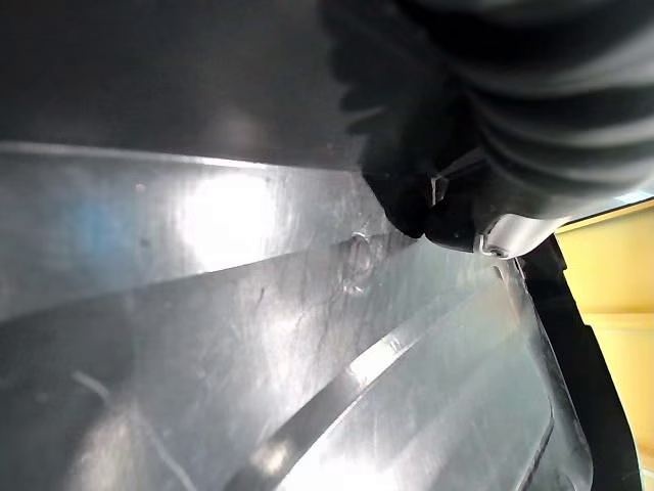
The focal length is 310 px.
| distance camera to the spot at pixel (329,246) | 6.7 cm. |
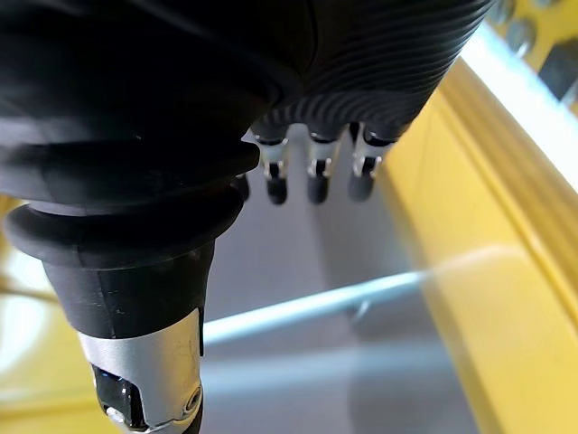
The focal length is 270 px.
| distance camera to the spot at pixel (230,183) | 7.5 cm. |
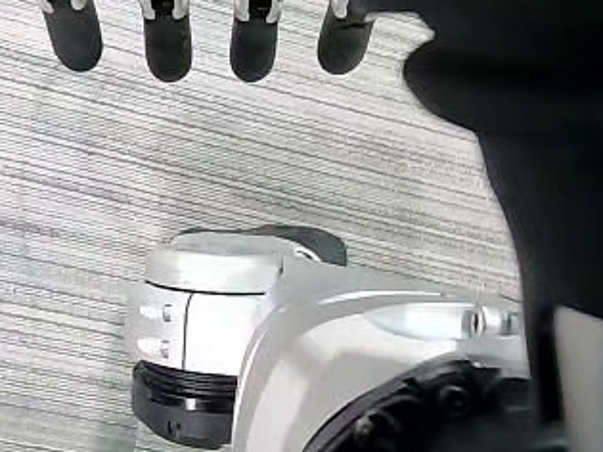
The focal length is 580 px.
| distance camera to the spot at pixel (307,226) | 64.2 cm. |
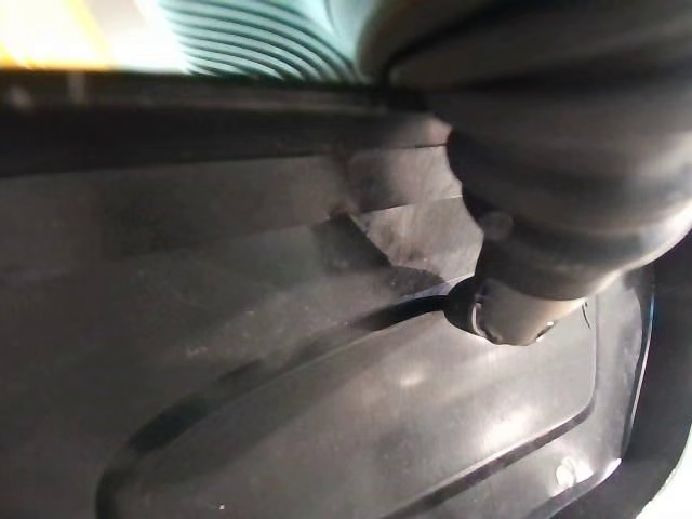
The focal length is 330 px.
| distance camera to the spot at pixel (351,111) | 7.3 cm. |
